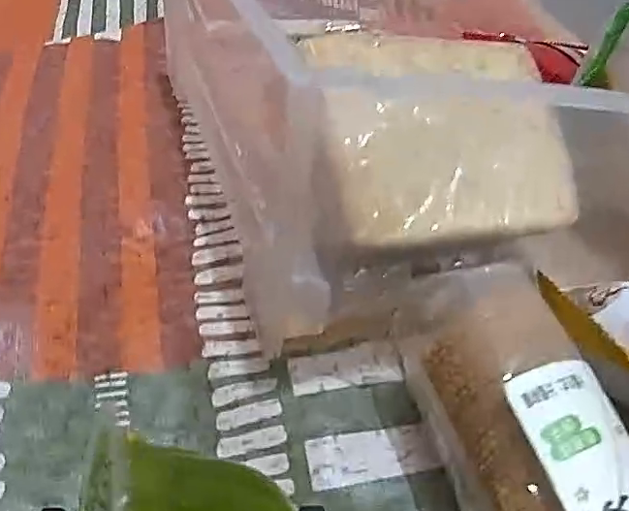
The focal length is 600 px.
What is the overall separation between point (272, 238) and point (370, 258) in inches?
0.95

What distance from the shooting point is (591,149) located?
0.13 meters

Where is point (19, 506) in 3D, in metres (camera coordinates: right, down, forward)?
(-0.064, 0.054, 0.110)

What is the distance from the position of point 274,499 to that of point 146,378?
0.06 meters

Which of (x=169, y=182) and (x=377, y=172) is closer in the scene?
(x=377, y=172)

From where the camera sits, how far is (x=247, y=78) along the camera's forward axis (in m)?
0.12

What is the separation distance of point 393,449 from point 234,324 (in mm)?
54

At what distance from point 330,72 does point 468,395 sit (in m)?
0.07

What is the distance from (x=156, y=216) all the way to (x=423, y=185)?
9.2cm

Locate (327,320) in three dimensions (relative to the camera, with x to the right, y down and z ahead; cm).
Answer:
(0.3, 1.6, 14.6)

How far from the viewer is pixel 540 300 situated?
126 millimetres

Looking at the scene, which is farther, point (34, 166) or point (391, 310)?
point (34, 166)

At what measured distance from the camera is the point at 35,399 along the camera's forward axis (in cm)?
13.0

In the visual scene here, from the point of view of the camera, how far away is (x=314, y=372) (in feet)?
0.47

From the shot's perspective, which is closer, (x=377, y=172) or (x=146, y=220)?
(x=377, y=172)

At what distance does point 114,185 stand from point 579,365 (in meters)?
0.15

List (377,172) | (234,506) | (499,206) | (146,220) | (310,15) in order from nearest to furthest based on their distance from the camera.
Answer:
(234,506) → (377,172) → (499,206) → (146,220) → (310,15)

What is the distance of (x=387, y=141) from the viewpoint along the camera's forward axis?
0.11 meters

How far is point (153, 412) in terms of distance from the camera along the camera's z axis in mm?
135

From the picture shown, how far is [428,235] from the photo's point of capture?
0.14 m

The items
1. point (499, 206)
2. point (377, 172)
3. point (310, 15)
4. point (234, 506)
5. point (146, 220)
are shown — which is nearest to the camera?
point (234, 506)

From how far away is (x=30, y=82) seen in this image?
0.22 meters

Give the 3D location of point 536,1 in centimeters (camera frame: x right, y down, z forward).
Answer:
(11.9, -13.3, 27.4)
